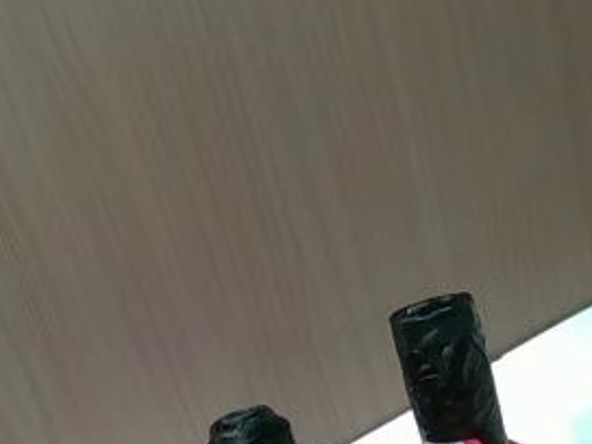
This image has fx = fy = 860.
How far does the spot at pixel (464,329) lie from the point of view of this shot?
The distance from the camera to the spot at pixel (464,329) is 43.7 cm.

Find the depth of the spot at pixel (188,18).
The spot at pixel (188,18) appears at a camera distance of 57.3 cm.

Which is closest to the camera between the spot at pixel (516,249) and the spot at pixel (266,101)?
Comparing how far the spot at pixel (516,249) and the spot at pixel (266,101) are from the camera, the nearer is the spot at pixel (266,101).

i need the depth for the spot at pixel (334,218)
Along the camera's viewing axis, the spot at pixel (334,218) is 63.7 cm out.

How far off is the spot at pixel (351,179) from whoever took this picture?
In this image, the depth of the spot at pixel (351,179) is roughly 64.2 cm.

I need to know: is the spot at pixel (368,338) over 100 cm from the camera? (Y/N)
N

